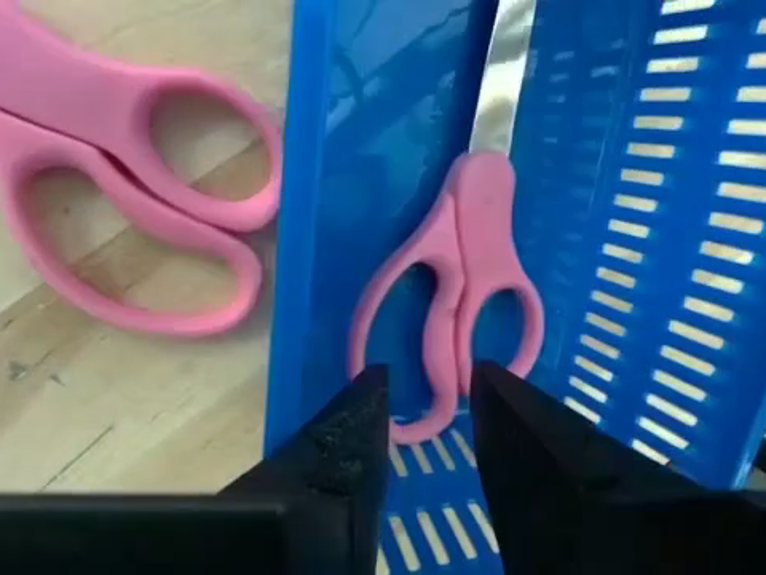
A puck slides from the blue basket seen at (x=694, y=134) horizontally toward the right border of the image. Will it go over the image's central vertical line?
No
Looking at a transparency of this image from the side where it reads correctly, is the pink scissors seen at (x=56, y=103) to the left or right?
Left
